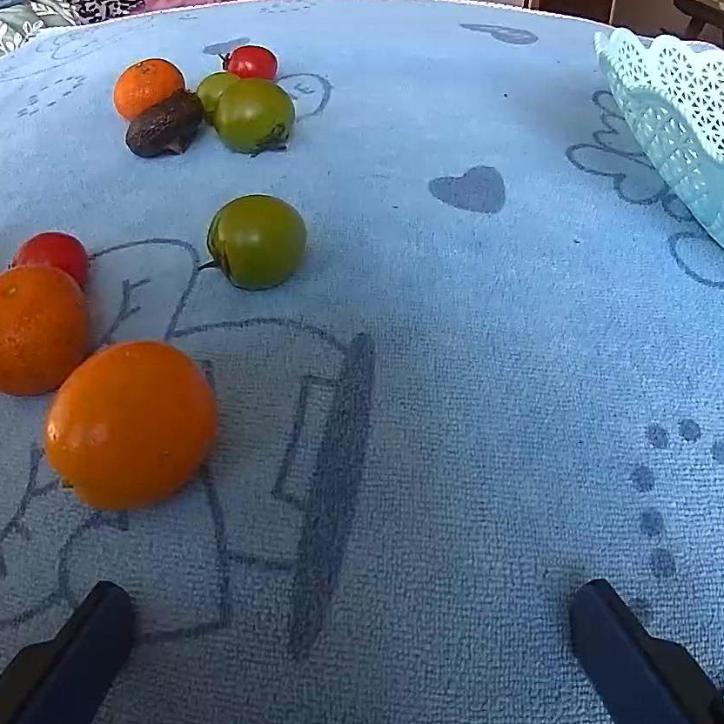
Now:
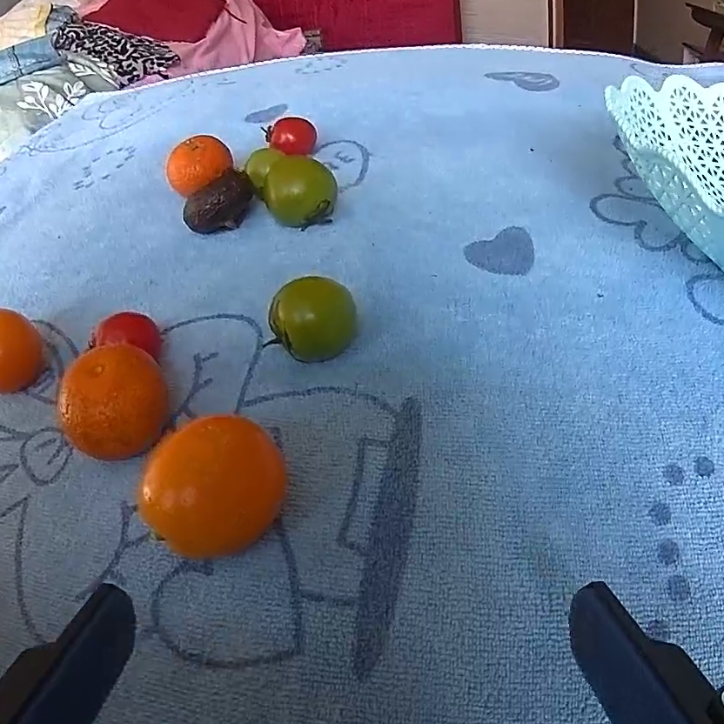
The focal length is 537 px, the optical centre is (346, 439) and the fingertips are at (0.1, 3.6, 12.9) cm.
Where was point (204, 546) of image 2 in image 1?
[117, 493]
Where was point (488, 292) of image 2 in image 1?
[454, 228]
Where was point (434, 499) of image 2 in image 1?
[387, 449]
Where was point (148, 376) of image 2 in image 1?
[68, 300]
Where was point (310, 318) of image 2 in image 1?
[253, 240]
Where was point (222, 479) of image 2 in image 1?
[139, 414]
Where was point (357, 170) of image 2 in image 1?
[317, 100]
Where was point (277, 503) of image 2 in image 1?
[204, 446]
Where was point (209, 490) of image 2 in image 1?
[123, 426]
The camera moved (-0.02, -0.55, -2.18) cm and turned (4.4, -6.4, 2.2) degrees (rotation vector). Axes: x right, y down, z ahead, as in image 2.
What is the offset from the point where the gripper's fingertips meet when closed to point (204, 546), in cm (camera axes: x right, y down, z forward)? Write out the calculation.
Same point in image 1: (117, 493)
Lens distortion: too large to triangulate
Depth by eye ~ 13.5 cm
Right of the camera ~ -3.7 cm
Down from the camera ~ 2.8 cm
Offset = (right, down, depth) - fingertips = (-3.7, 2.8, 13.5) - (0.1, 3.6, 12.9) = (-3.8, -0.8, 0.6) cm
Between the fingers? maybe
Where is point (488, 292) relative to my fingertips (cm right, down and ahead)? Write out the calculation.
Same point in image 1: (454, 228)
Lens distortion: too large to triangulate
Depth by eye ~ 19.9 cm
Right of the camera ~ 5.5 cm
Down from the camera ~ -5.7 cm
Offset = (right, down, depth) - fingertips = (5.5, -5.7, 19.9) - (0.1, 3.6, 12.9) = (5.4, -9.3, 7.0) cm
Between the fingers? no
